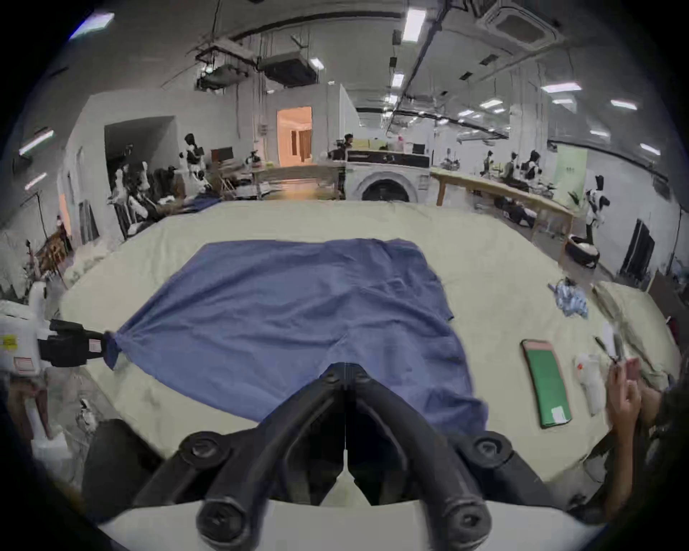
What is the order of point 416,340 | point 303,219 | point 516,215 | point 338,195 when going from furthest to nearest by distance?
point 516,215, point 338,195, point 303,219, point 416,340

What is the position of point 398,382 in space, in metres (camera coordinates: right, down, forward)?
(0.067, 0.134, 0.226)

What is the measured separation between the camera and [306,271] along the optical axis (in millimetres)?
409

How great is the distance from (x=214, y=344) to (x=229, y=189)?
4.794 metres

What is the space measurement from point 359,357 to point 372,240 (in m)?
0.276

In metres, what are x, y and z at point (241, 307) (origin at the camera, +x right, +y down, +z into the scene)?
(-0.179, 0.056, 0.324)

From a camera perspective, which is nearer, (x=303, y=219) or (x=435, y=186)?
(x=303, y=219)

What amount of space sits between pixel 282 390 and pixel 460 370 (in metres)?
0.237

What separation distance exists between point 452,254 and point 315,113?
6.446m

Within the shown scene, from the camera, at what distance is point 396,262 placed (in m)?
0.414

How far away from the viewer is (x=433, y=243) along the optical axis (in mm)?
562

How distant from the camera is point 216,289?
36.5 centimetres

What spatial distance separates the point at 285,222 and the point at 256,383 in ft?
1.916

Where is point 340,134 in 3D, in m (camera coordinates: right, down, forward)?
(-0.130, -4.192, 5.129)

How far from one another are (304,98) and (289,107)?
540 millimetres

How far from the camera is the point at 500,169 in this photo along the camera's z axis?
4468mm

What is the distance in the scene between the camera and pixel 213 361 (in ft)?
0.777

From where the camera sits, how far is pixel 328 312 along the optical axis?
32.0 centimetres

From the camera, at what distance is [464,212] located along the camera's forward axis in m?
0.906

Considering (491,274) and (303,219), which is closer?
(491,274)

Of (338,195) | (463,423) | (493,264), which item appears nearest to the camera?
(463,423)

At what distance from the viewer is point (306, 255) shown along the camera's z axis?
0.447m

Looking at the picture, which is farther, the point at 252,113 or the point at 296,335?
the point at 252,113
